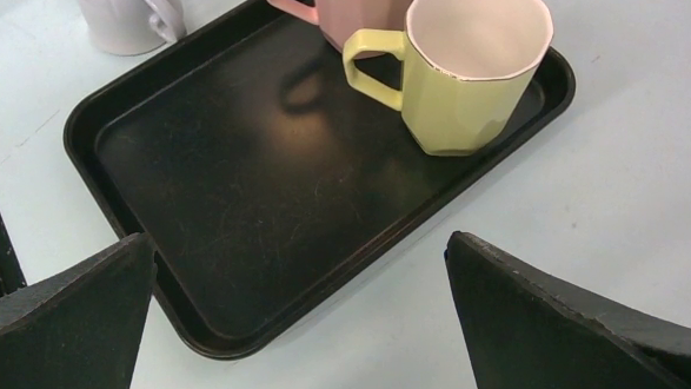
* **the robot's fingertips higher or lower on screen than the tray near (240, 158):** lower
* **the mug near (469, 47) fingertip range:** 23 centimetres
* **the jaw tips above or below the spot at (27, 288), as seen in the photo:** above
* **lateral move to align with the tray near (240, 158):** left 5 centimetres
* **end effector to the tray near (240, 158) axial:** 18 centimetres
